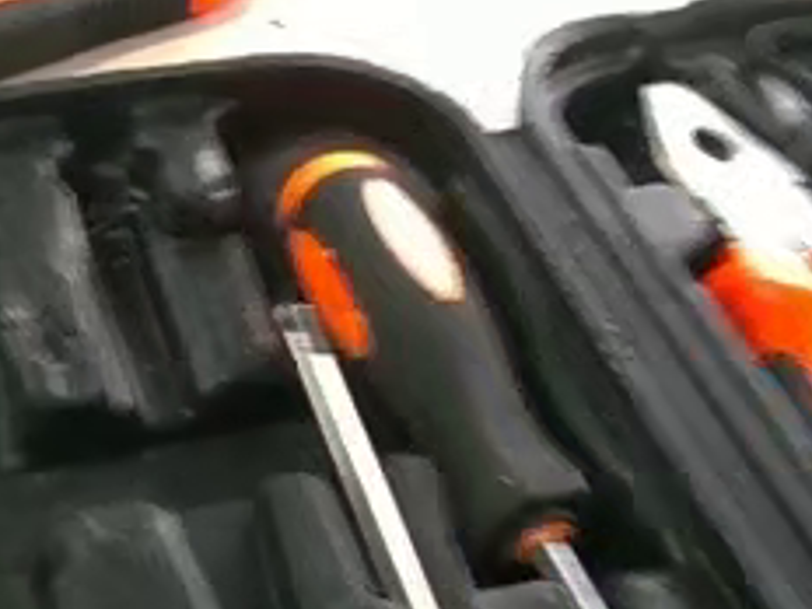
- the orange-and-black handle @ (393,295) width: 2.2 centimeters
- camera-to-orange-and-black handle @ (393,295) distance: 21.7 centimeters
